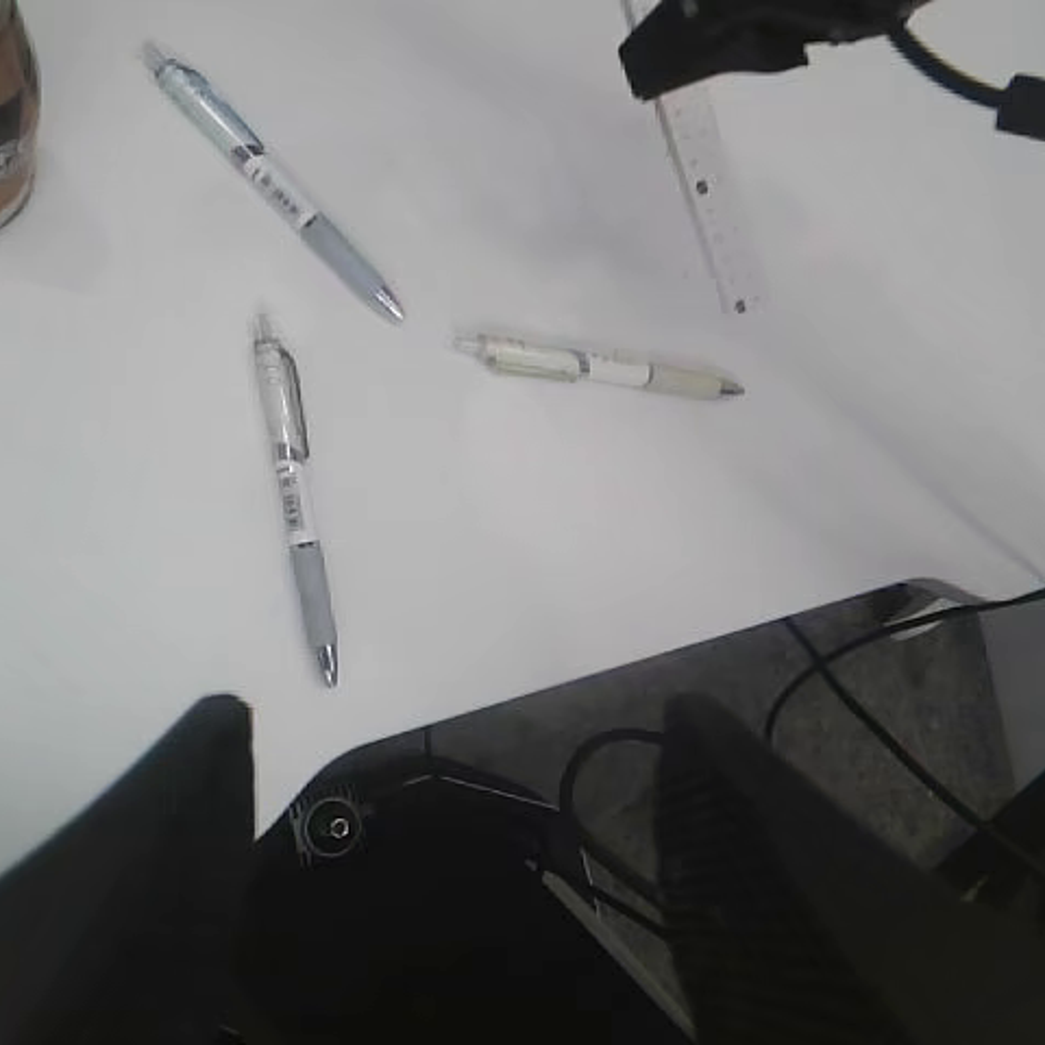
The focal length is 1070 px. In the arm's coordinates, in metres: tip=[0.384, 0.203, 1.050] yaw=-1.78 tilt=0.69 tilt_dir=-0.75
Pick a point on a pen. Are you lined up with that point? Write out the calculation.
Pen: pixel (183, 85)
Where the gripper would land, going straight down: (129, 733)
Gap right in the picture: about 0.005 m
Gap up in the picture: about 0.256 m
Picture right, in the arm's axes = (cos(yaw), sin(yaw)) = (cos(-1.78), sin(-1.78)) = (-0.208, -0.978)
Picture up, in the arm's axes = (-sin(yaw), cos(yaw)) = (0.978, -0.208)
Move = gap right * picture right + gap up * picture up = 0.005 * (-0.208, -0.978) + 0.256 * (0.978, -0.208) = (0.249, -0.058) m
Goal = tip + move = (0.384, 0.203) + (0.249, -0.058) = (0.633, 0.145) m
Distance to move = sqrt(0.249^2 + (-0.058)^2) = 0.256 m
Lined up (within 0.02 m)? 0.256 >= 0.02, so no
